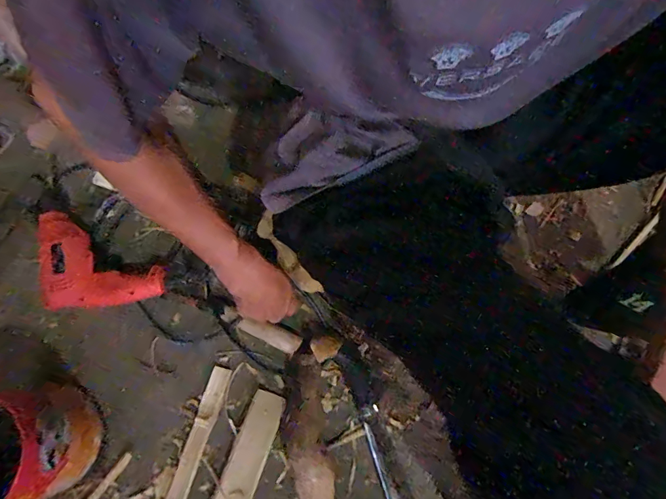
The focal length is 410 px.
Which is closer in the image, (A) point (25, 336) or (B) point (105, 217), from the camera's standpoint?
(A) point (25, 336)

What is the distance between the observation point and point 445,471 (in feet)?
1.872

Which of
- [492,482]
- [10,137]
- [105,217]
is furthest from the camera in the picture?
[10,137]

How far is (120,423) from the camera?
1.923 feet

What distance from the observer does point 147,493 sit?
0.564 meters

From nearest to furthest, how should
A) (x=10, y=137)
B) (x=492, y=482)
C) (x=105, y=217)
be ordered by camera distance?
(x=492, y=482)
(x=105, y=217)
(x=10, y=137)

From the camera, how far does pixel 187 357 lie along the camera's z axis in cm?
61.2

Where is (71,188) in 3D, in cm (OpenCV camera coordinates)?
(-43.4, -10.1, 68.1)

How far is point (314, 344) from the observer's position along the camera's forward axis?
579 millimetres

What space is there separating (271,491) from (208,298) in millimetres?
287

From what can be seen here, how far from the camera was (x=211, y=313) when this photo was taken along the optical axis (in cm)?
62.6

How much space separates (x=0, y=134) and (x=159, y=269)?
41.5 centimetres

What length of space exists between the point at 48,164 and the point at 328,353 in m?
0.570

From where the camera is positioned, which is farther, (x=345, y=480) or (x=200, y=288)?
(x=200, y=288)

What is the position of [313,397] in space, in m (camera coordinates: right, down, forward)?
(-0.028, 0.217, 0.599)

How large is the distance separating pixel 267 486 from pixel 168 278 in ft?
1.077

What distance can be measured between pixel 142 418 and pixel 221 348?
0.143 m

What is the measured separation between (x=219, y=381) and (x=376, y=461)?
0.828ft

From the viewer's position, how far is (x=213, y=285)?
2.068 ft

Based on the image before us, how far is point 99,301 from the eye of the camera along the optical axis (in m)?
0.586

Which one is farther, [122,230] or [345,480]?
[122,230]

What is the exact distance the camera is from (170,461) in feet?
1.884

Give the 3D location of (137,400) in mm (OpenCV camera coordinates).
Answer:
(-282, 218, 593)
